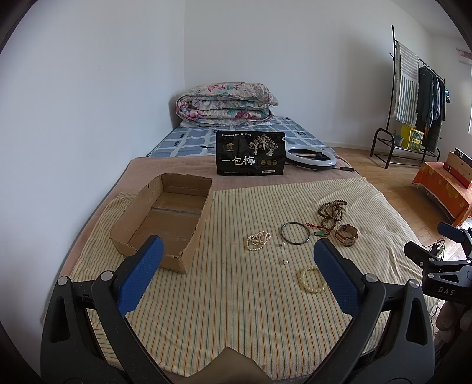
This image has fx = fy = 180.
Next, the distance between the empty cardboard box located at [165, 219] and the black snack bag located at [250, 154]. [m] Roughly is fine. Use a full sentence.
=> Measured in 3D, the distance from the empty cardboard box located at [165, 219] to the black snack bag located at [250, 154] is 0.34 meters.
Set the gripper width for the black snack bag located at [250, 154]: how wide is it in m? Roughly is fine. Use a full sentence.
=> The physical width of the black snack bag located at [250, 154] comes out to 0.15 meters.
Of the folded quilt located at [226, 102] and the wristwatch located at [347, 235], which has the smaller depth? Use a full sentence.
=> Comparing how far the folded quilt located at [226, 102] and the wristwatch located at [347, 235] are from the camera, the nearer is the wristwatch.
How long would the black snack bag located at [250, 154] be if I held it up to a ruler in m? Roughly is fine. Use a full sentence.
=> At its longest, the black snack bag located at [250, 154] measures roughly 0.24 meters.
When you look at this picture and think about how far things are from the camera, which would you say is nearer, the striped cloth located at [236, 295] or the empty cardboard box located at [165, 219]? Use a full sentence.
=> Between the striped cloth located at [236, 295] and the empty cardboard box located at [165, 219], the one that comes first in depth is the striped cloth.
